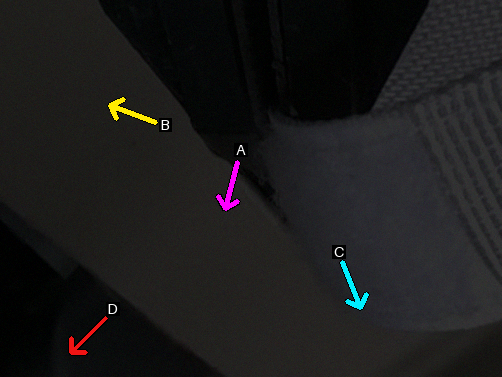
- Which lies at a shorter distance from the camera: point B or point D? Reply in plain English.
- Looking at point B and point D, what sits nearer the lens is point B.
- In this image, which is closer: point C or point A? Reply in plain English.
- Out of point C and point A, closest to the camera is point C.
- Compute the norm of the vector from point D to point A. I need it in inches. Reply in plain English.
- The estimated distance from point A to point D is 8 in.
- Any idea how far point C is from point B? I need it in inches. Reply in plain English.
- Measured in 3D, the distance from point C to point B is 4 in.
